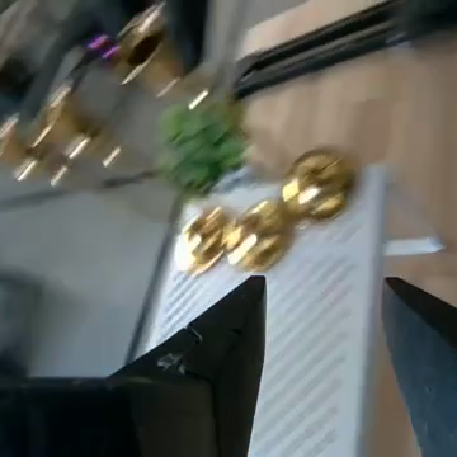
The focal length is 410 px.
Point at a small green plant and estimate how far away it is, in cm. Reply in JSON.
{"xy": [203, 139], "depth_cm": 53.4}
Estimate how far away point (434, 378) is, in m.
0.08
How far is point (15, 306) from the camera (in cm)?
303.5
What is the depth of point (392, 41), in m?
0.57
